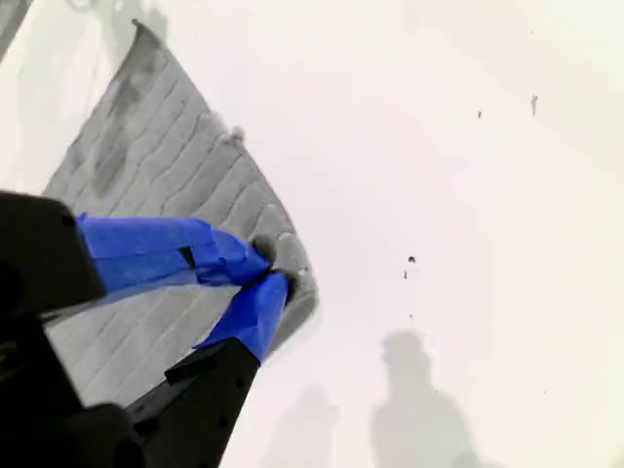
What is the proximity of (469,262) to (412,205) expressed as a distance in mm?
41

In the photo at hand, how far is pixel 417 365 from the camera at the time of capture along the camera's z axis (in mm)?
209

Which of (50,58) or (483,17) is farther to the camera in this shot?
(50,58)

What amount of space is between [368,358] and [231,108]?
0.196 metres

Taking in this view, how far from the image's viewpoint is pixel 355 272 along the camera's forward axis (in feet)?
0.774

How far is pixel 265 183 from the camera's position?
0.903 feet

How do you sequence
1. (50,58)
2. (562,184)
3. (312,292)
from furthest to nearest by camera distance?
(50,58) > (312,292) > (562,184)

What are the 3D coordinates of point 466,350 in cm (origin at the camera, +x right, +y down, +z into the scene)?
(6.8, 5.3, 19.8)

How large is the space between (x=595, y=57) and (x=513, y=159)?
5.3cm

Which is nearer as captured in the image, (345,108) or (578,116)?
(578,116)

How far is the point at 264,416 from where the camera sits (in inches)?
10.01

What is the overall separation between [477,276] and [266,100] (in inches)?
7.11

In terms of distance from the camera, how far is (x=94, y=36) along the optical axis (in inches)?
18.14

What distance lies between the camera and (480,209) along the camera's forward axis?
0.671 ft

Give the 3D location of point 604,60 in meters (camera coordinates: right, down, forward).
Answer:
(0.122, -0.073, 0.186)

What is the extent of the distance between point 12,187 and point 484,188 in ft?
1.727

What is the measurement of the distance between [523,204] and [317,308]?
11.7cm

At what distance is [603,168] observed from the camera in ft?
0.590

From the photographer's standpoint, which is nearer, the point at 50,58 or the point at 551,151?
the point at 551,151

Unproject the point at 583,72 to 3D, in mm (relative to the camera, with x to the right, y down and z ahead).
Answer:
(115, -69, 190)

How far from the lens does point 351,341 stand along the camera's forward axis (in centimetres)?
23.1

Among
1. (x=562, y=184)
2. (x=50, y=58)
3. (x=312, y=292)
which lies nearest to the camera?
(x=562, y=184)

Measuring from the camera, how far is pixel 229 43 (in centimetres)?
33.4
